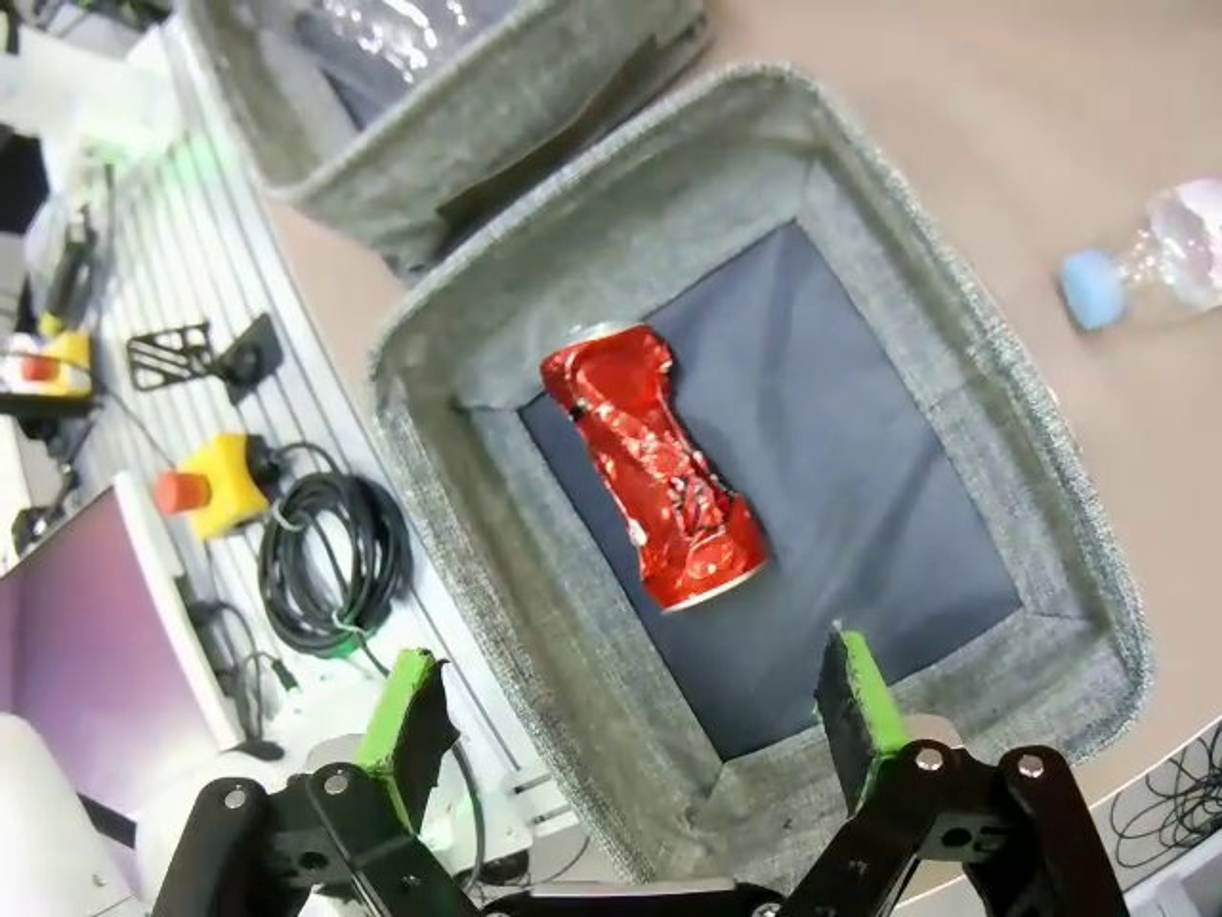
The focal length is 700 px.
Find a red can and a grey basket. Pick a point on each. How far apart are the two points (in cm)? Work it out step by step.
Red can: pixel (694, 530), depth ~ 27.5 cm
Grey basket: pixel (503, 100), depth ~ 25.7 cm
Offset in the image plane ~ 19.3 cm
Depth offset = 27.5 - 25.7 = 1.8 cm
Total distance = sqrt(offset in the image plane**2 + depth offset**2) = sqrt(19.3**2 + 1.8**2) = 19.4 cm
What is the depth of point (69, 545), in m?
0.587
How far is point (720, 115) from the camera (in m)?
0.245
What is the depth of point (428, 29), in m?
0.352
